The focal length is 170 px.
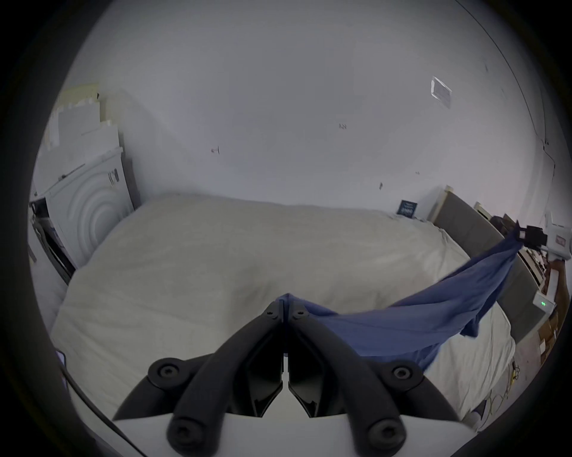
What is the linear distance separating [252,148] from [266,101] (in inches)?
9.72

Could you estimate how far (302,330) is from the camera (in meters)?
0.08

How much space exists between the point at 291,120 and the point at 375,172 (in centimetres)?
56.0

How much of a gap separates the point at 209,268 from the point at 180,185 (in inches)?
26.27

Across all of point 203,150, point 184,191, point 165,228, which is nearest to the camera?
point 165,228

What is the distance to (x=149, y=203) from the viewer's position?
2.447ft

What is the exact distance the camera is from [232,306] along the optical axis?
402 mm

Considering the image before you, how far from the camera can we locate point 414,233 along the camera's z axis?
2.684 feet

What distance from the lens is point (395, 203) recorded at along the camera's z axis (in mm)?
999

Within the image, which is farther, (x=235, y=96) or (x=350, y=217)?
(x=350, y=217)

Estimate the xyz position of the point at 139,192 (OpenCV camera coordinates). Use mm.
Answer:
(-1013, -255, 855)

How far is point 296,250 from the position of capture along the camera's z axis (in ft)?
2.03

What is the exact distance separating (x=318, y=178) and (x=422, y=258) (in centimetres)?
69.1

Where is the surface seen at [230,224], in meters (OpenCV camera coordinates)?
(-0.241, -0.020, 0.699)

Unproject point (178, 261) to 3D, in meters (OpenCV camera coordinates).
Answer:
(-0.357, 0.110, 0.483)

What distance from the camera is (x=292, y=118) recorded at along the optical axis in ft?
2.31

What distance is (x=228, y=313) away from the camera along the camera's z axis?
384mm

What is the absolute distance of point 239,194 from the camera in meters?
0.93

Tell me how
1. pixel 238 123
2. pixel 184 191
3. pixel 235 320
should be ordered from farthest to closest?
pixel 184 191
pixel 238 123
pixel 235 320

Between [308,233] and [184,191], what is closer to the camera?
[308,233]

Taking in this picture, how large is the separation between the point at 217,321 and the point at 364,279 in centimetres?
47.5

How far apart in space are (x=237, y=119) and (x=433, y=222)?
58.75 inches
